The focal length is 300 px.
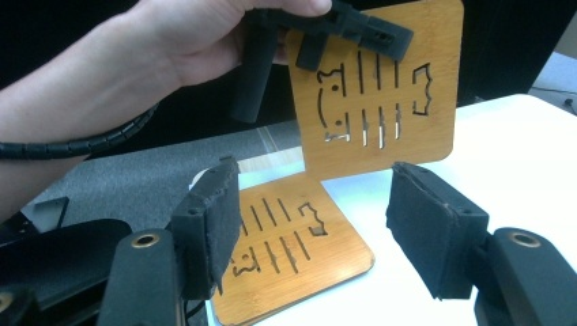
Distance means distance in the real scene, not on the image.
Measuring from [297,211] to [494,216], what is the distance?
203mm

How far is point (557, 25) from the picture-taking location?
1088mm

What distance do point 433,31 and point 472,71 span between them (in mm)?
1431

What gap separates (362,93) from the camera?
0.253 meters

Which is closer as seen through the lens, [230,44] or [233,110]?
[230,44]

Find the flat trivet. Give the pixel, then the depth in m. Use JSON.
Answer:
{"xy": [293, 250], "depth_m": 0.272}

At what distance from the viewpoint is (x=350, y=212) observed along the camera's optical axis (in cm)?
31.5

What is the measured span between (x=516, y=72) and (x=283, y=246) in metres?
1.474

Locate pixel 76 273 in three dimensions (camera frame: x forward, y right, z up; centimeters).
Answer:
(26.0, -18.8, -9.8)

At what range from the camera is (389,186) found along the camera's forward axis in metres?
0.342

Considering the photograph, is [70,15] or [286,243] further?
[70,15]

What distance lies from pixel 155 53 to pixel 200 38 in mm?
33

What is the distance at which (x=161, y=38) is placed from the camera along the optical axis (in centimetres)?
18.8

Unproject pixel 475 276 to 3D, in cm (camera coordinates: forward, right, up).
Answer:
(6.9, 4.4, -2.6)

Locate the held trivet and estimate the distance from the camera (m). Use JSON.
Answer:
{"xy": [381, 128], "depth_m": 0.271}

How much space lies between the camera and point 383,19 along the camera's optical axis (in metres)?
0.226

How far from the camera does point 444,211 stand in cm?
7.2

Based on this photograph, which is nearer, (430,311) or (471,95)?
(430,311)

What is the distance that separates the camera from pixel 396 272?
0.261 metres
